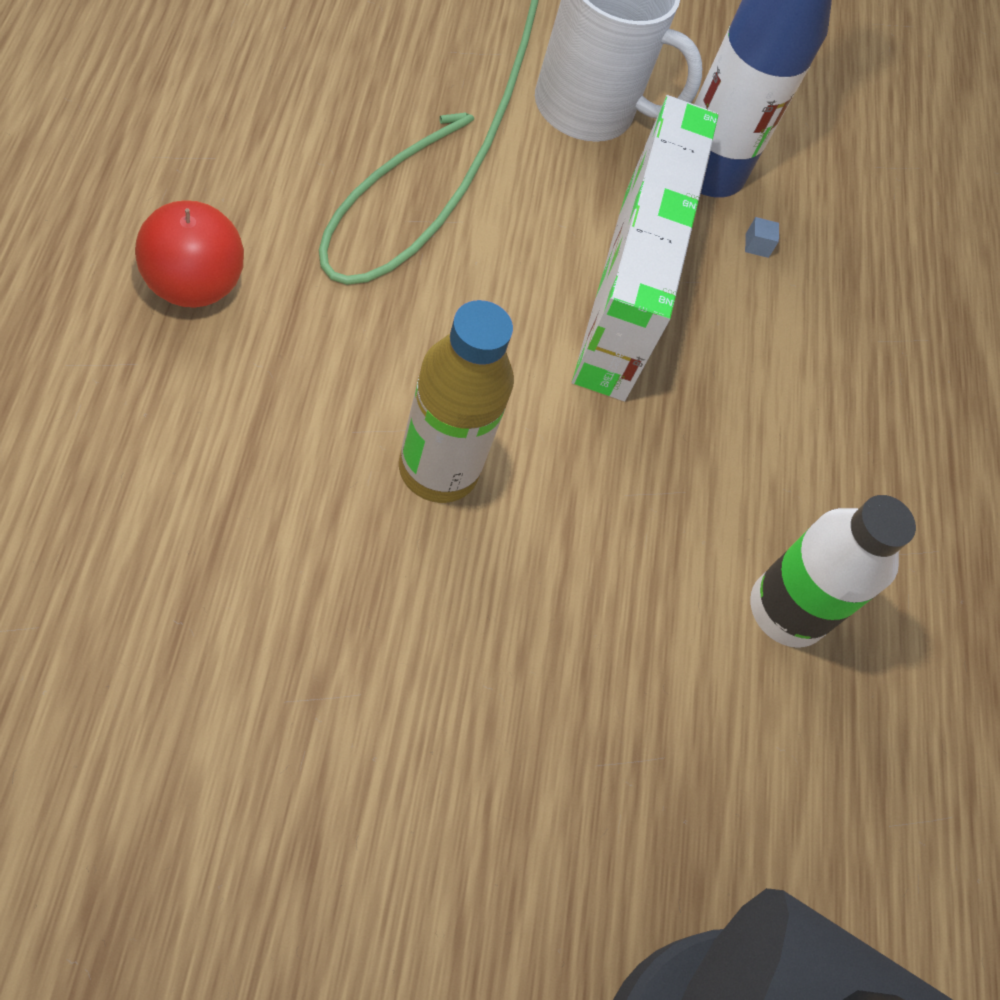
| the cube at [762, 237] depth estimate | 80.2 centimetres |
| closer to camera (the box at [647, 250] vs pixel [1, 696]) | pixel [1, 696] |
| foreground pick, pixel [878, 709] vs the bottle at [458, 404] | the bottle at [458, 404] |
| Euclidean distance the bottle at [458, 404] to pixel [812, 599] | 22.6 centimetres |
